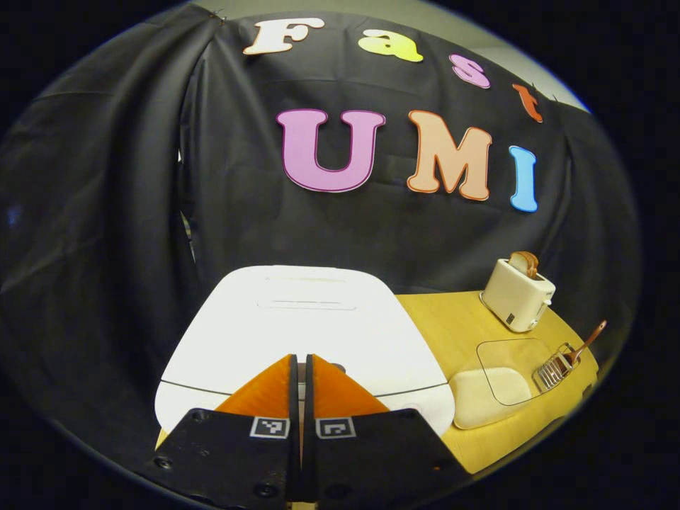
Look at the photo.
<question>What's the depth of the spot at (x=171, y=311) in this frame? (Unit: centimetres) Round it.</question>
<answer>Estimated at 49 cm.</answer>
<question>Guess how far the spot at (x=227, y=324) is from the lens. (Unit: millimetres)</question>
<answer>The camera is 189 mm from the spot at (x=227, y=324).</answer>
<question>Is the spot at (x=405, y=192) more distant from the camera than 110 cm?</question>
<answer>Nope</answer>
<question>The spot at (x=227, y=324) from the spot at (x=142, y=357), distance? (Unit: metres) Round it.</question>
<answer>0.51 m or so.</answer>
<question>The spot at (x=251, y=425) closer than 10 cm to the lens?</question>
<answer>Yep</answer>
